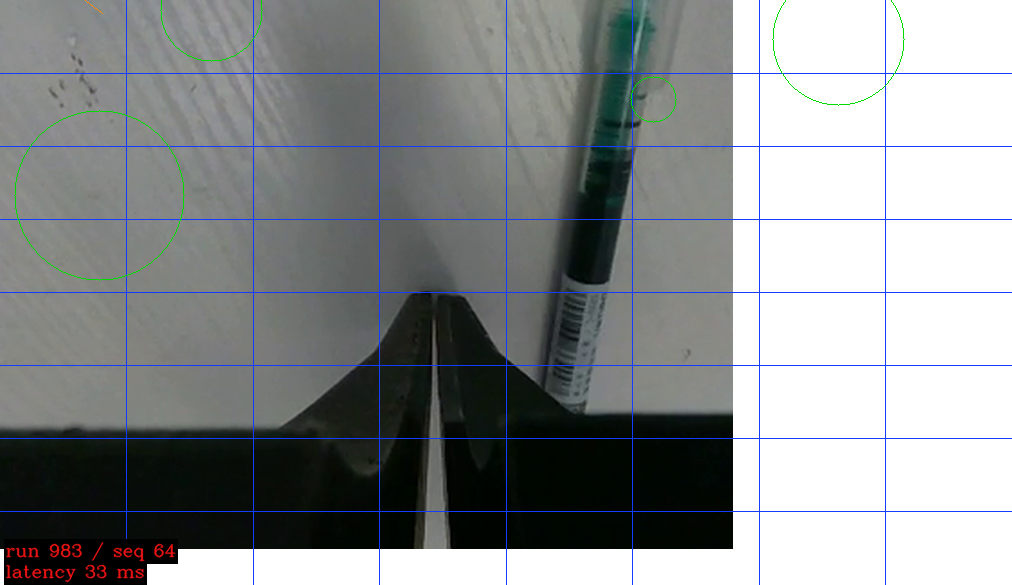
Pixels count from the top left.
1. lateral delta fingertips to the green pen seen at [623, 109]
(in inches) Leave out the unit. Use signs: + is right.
+1.5
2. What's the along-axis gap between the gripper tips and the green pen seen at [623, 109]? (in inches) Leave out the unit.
0.8
